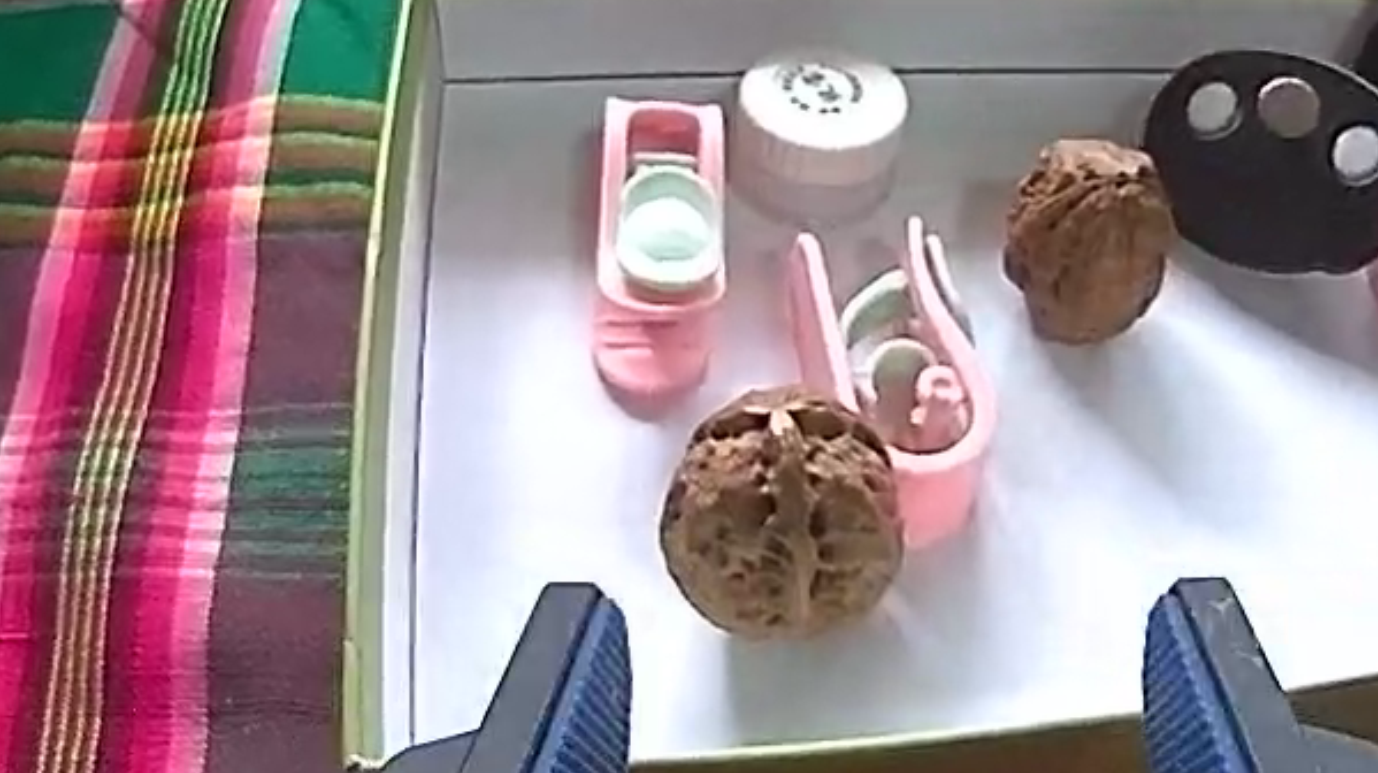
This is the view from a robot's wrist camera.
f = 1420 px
how wide the walnut near (774, 525) is? Tell me briefly.
0.027 meters wide.
distance from camera to the walnut near (774, 525)? Answer in a sentence.
That's 0.157 meters.
